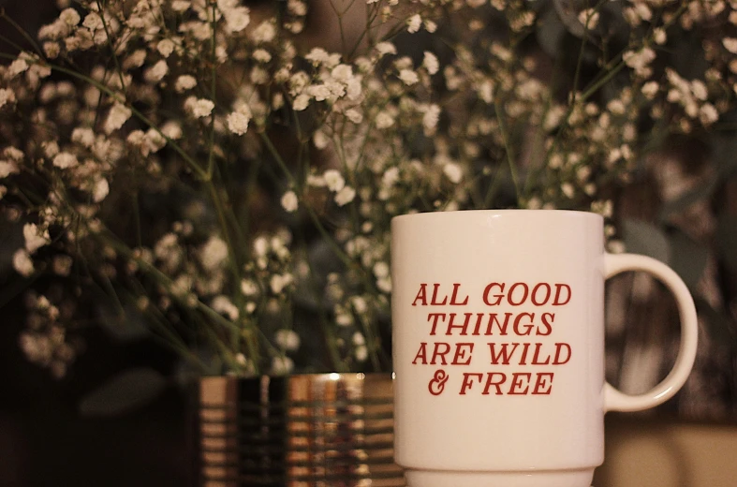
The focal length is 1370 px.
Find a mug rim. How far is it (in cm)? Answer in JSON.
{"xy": [500, 212], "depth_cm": 52.0}
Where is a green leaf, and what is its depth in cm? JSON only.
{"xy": [124, 393], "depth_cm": 70.8}
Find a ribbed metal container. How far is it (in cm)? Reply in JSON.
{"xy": [298, 432], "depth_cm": 59.4}
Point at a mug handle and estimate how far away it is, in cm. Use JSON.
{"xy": [686, 332], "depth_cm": 54.2}
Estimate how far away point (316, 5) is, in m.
0.812
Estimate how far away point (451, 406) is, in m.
0.522
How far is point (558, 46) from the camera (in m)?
0.699
